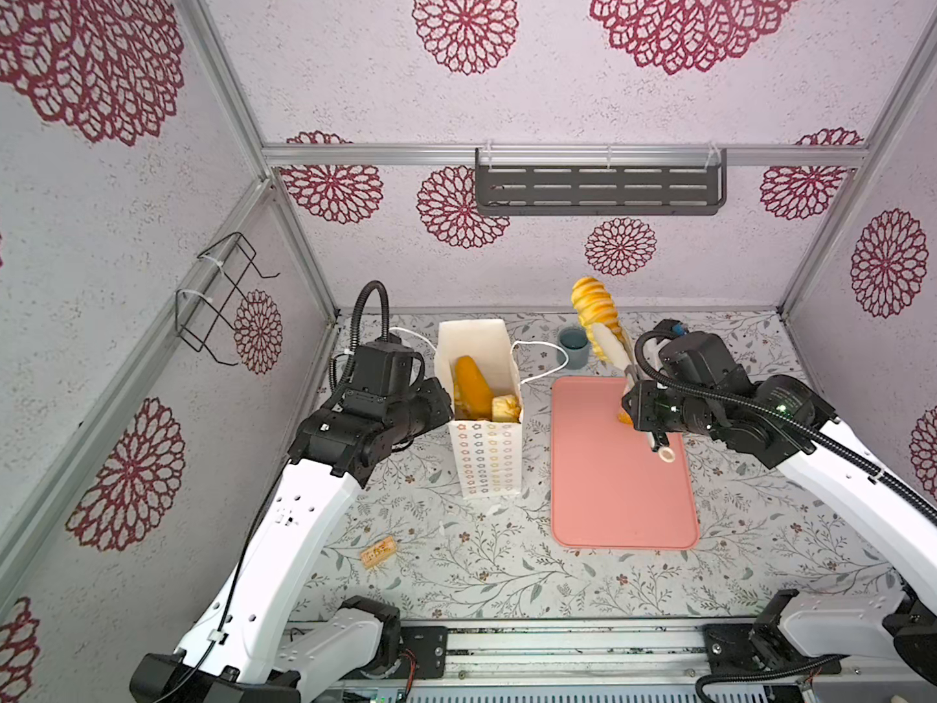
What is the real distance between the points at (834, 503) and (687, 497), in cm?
48.1
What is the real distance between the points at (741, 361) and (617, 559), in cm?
56.9
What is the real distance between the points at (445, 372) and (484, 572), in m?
0.354
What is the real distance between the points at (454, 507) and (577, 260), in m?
0.638
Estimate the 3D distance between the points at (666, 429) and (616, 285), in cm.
68.0
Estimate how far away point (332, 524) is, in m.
0.477
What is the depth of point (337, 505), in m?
0.470
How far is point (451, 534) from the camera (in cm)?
87.8
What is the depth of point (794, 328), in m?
1.270
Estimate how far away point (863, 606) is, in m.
0.535
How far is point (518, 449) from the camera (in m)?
0.782
